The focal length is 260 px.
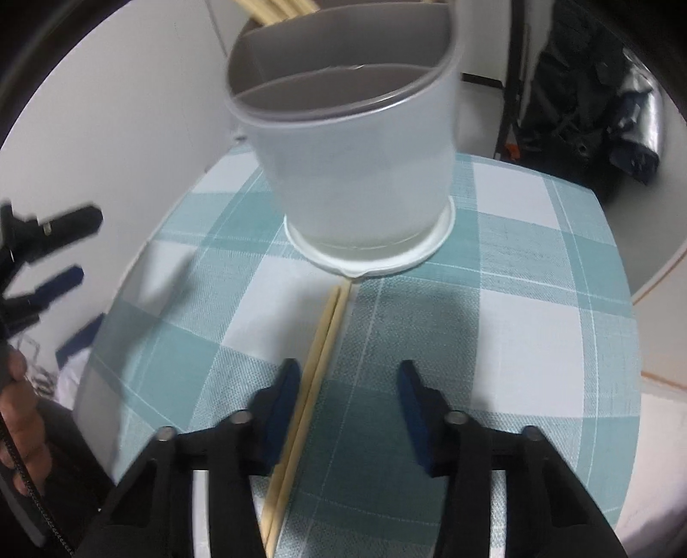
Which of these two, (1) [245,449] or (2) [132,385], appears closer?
(1) [245,449]

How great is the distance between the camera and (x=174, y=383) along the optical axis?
0.14 metres

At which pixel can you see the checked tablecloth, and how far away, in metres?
(537, 343), 0.123 metres

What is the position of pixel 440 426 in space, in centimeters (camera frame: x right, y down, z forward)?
(2.9, 4.1, 7.4)

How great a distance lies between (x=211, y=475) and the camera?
5.0 centimetres

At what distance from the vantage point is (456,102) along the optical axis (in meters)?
0.08

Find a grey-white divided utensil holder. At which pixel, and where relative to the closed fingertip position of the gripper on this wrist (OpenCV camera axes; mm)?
(361, 171), offset (3, -85, -35)

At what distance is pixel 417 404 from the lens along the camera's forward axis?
86mm

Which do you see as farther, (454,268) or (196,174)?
(196,174)

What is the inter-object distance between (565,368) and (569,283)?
6.2cm

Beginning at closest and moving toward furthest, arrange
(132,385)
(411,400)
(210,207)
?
(411,400) → (132,385) → (210,207)

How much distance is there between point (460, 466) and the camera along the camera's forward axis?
0.06m

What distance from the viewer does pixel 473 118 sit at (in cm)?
108.5

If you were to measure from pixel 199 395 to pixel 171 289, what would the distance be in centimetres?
9.5

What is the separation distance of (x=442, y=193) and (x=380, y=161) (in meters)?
0.05

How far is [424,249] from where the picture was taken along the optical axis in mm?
148

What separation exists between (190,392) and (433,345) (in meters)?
0.15

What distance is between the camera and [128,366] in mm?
148

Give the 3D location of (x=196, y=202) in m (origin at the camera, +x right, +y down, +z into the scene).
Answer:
(-0.164, -0.101, 0.235)
